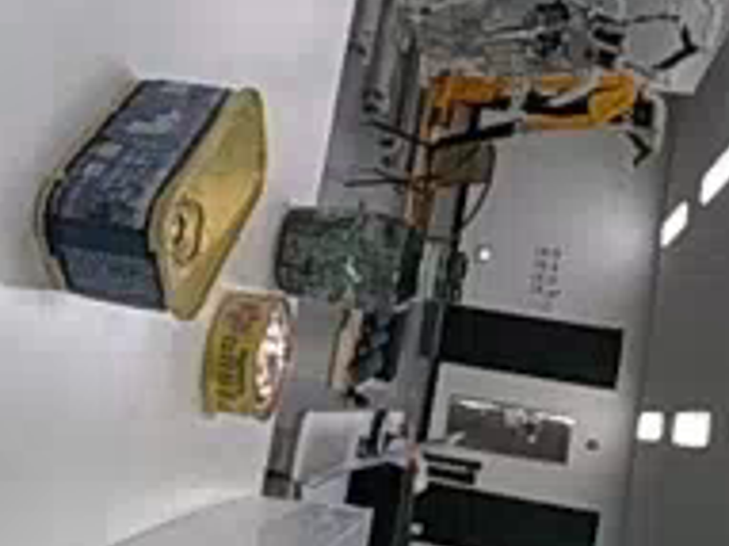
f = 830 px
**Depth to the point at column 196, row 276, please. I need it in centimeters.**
about 31.2 centimeters

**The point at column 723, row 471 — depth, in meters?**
about 5.754 meters

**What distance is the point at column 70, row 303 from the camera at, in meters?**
about 0.317 meters

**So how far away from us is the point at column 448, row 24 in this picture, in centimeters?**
about 436.5 centimeters

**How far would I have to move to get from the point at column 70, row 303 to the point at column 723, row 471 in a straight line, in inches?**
about 243.9 inches

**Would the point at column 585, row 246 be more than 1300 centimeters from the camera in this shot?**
no

